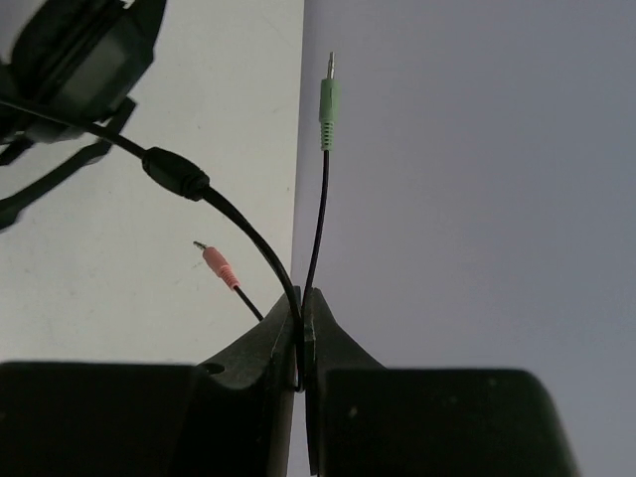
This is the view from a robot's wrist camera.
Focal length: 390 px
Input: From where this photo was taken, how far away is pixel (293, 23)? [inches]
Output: Approximately 20.9 in
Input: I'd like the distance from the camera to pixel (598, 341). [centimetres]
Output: Approximately 53.1 cm
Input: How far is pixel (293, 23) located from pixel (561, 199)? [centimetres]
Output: Approximately 42.4 cm
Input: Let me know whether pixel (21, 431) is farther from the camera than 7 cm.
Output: No
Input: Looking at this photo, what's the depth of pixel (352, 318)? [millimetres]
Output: Approximately 720 mm
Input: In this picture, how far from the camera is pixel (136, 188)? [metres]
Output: Approximately 0.382 m
